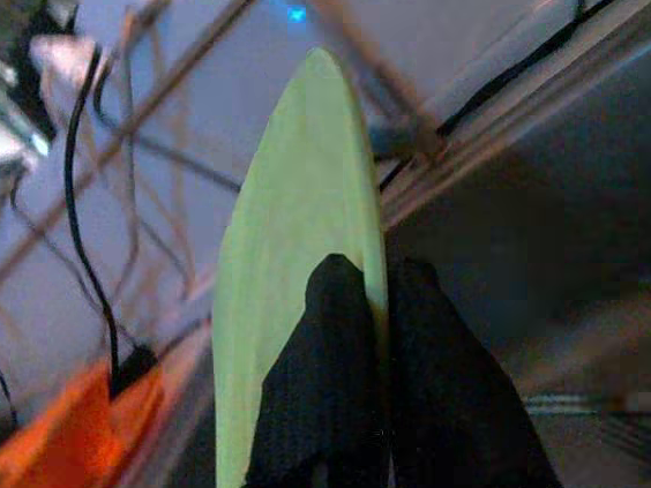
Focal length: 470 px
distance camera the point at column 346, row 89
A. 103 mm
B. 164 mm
A

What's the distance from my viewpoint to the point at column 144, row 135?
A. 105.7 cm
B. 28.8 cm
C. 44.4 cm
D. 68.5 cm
C

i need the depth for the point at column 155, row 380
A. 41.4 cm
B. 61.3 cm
A

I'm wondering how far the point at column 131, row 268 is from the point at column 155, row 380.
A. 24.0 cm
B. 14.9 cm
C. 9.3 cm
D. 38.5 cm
B

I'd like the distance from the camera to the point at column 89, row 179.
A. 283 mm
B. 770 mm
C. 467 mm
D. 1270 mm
C

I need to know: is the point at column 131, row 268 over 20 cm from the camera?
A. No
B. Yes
B

